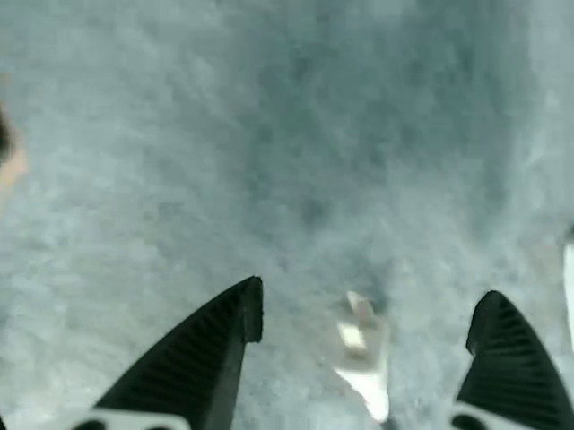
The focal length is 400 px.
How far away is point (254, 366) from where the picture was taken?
14.4 centimetres

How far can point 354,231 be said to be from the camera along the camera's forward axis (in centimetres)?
12.8

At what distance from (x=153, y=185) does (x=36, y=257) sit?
4.5 centimetres

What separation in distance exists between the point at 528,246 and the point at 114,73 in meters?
0.14

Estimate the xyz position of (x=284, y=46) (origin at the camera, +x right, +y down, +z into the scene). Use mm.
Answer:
(-4, -46, 109)

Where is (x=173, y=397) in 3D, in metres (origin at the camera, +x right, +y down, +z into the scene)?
(-0.025, 0.037, 0.083)

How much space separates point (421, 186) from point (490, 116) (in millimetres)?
28

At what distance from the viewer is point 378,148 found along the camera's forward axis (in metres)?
0.12

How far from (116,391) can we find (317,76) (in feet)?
0.30

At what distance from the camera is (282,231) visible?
12.7 centimetres

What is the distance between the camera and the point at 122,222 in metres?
0.12

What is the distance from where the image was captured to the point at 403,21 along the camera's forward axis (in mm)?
109

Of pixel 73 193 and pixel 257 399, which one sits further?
pixel 257 399

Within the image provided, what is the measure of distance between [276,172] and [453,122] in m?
0.05

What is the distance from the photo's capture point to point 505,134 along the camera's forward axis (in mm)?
120

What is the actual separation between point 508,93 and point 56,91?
0.12 meters

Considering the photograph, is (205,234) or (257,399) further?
(257,399)

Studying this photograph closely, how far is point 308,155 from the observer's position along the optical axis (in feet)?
0.39

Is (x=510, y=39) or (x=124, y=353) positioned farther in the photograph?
(x=124, y=353)

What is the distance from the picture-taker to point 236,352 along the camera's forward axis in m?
0.10

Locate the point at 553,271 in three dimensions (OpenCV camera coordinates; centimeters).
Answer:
(8.5, 1.9, 13.4)
